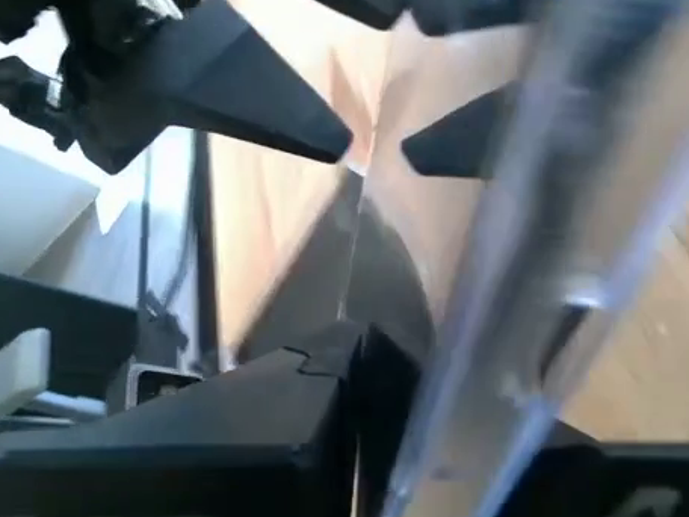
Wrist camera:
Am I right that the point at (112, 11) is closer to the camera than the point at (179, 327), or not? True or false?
True.
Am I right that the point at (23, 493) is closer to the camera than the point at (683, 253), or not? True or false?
True.
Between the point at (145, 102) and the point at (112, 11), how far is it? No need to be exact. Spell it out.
Three centimetres.
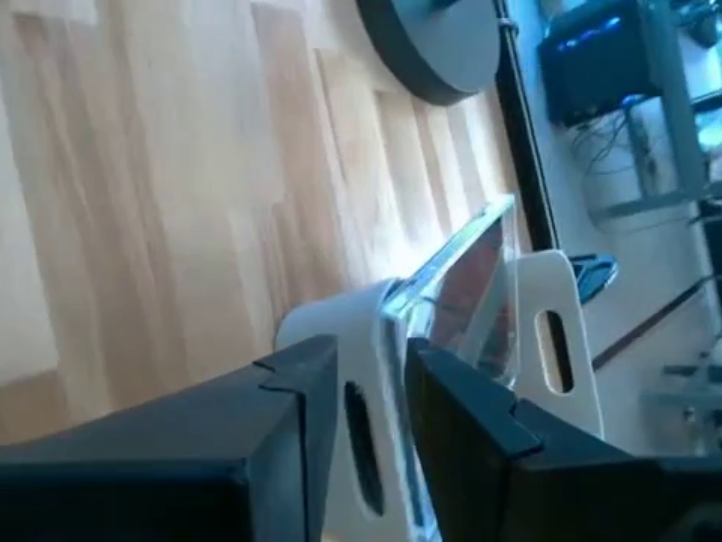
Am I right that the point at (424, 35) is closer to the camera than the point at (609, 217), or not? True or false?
True.
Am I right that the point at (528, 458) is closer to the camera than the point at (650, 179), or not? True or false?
True.
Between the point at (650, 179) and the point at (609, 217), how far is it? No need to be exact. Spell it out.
Twenty-seven centimetres.
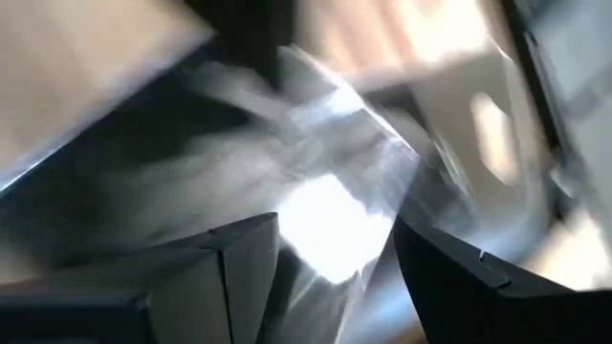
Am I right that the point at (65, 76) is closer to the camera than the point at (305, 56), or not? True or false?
True.
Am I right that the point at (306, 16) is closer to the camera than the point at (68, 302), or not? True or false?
False.
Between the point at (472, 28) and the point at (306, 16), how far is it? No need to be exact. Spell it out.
Eighteen centimetres.
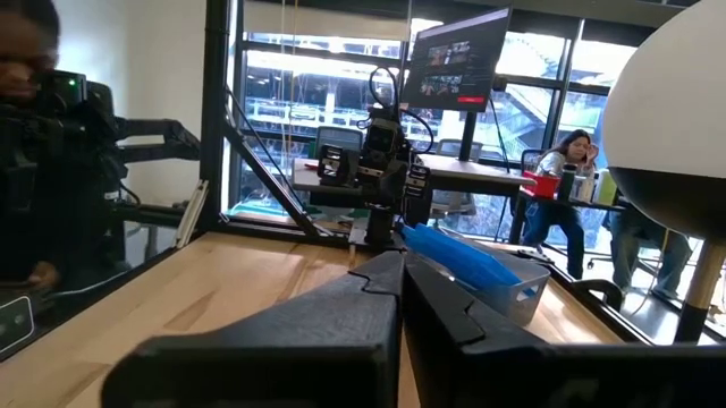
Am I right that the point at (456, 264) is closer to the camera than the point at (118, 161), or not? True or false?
True.
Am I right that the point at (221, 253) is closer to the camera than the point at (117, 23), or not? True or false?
True.
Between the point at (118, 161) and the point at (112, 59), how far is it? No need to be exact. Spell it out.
Two hundred sixty-four centimetres.
